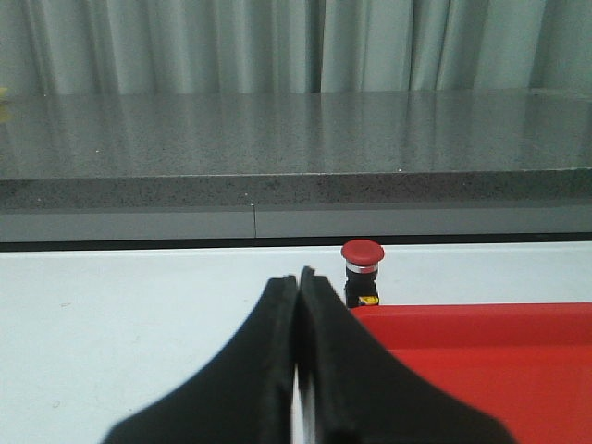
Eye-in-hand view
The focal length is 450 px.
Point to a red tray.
(481, 318)
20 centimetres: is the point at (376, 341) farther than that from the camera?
no
